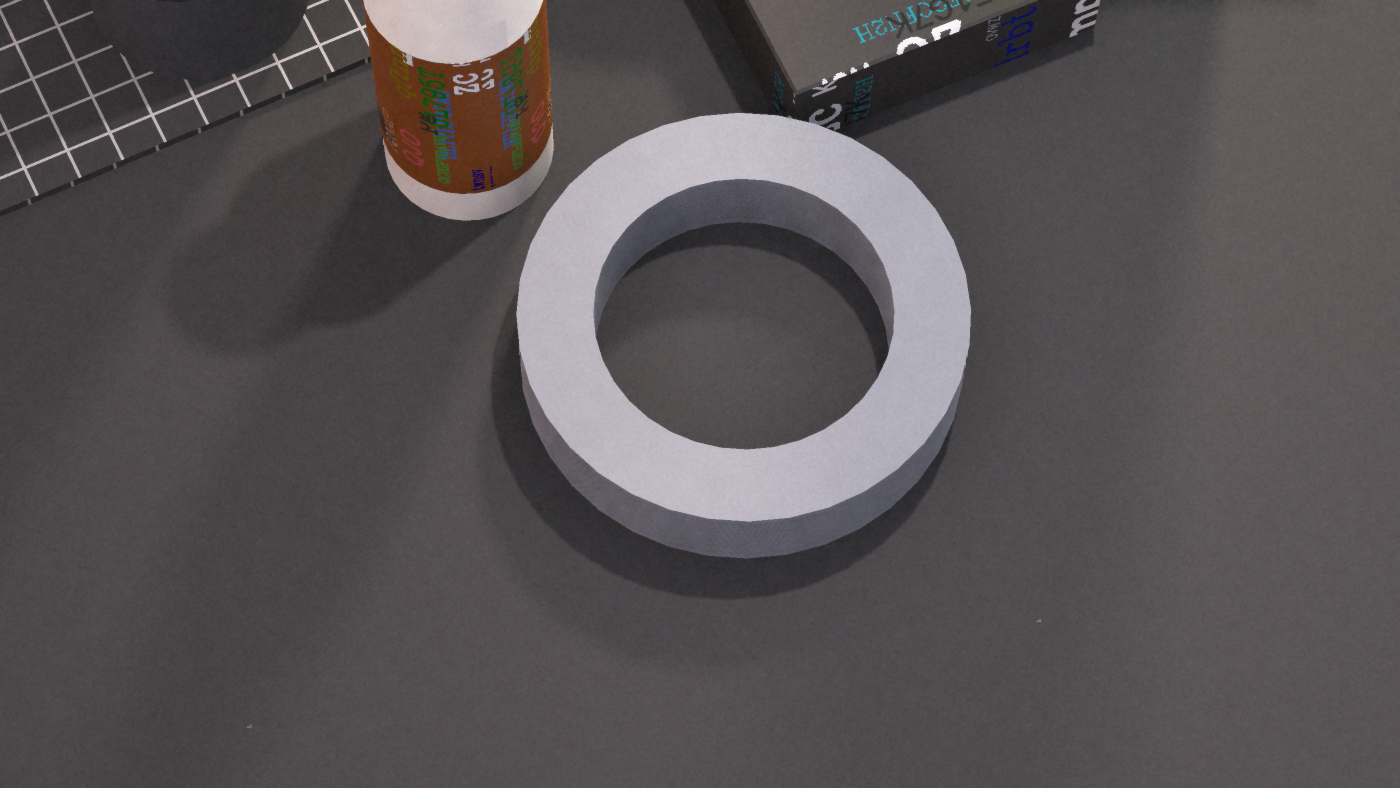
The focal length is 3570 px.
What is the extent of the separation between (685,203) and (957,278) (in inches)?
2.91

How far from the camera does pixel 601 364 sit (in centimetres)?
89.2

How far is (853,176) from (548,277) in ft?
0.273

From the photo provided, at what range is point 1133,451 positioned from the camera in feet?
2.986

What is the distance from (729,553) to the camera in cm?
89.5

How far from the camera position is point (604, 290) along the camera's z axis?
36.14 inches

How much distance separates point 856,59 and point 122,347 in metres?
0.204

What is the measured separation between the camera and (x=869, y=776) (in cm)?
87.3

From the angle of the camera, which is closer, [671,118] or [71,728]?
[71,728]

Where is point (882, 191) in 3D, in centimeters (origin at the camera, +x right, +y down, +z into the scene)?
(4.7, -5.2, 91.4)

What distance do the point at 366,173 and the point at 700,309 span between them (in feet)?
0.317

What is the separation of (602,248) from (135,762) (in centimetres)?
17.4

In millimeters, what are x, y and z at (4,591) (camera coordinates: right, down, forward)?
(-174, 49, 891)

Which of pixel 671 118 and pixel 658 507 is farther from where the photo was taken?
pixel 671 118

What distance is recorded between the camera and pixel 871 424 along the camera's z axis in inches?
34.89

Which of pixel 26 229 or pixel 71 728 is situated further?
pixel 26 229

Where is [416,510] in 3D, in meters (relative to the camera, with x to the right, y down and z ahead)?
(-0.072, 0.029, 0.901)

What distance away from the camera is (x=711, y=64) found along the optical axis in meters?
0.957

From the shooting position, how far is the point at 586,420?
0.886 metres

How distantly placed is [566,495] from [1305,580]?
0.187 m

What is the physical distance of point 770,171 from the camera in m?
0.916
